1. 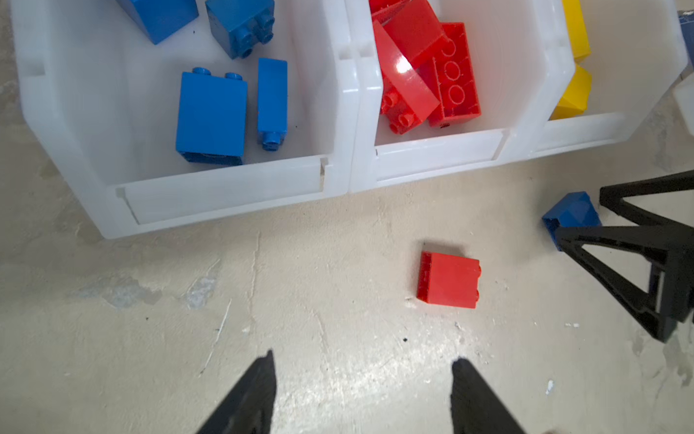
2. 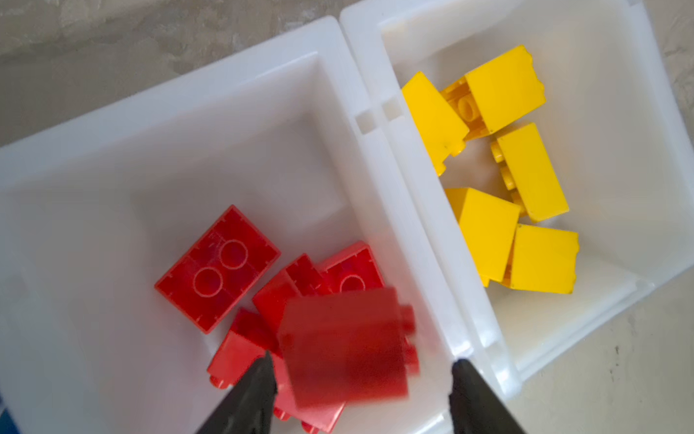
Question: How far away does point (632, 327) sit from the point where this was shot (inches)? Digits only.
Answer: 8.8

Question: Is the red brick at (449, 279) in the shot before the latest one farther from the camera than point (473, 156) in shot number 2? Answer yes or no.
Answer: Yes.

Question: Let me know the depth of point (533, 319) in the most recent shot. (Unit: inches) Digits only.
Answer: 6.9

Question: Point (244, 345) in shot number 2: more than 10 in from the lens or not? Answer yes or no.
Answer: No.

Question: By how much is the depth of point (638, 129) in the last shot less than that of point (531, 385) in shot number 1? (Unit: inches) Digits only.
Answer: 4.8

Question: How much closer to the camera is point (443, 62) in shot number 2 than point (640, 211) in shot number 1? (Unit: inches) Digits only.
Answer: 2.3

